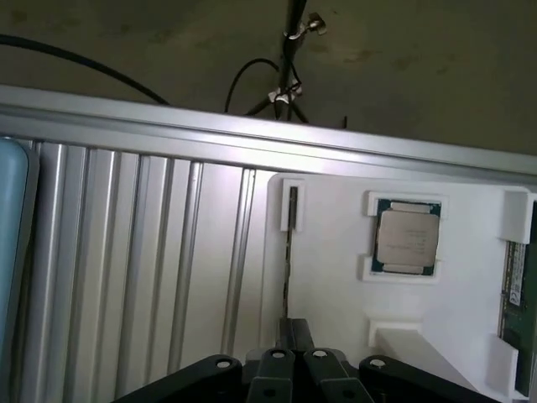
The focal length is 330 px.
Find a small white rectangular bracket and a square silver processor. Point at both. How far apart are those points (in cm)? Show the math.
Small white rectangular bracket: at (299, 184), depth ≈ 21.6 cm
Square silver processor: at (407, 239), depth ≈ 22.9 cm
Gap across the image ≈ 8.5 cm
Depth gap = 22.9 - 21.6 = 1.3 cm
Straight-line distance = sqrt(gap across the image^2 + depth gap^2) = sqrt(8.5^2 + 1.3^2) = 8.6 cm
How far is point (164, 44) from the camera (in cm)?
107.5
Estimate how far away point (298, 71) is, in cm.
108.1
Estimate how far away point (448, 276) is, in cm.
24.3
